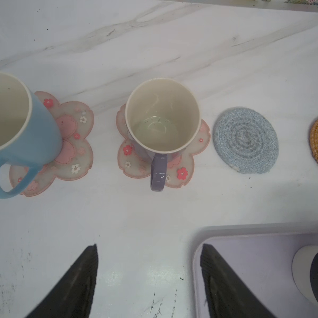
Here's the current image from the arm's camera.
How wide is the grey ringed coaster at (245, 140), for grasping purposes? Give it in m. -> 0.11 meters
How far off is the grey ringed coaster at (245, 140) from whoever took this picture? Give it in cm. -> 29 centimeters
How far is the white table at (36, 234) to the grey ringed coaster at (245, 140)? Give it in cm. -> 34 centimeters
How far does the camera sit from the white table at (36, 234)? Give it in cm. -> 24 centimeters
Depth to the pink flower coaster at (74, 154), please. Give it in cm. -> 27 centimeters
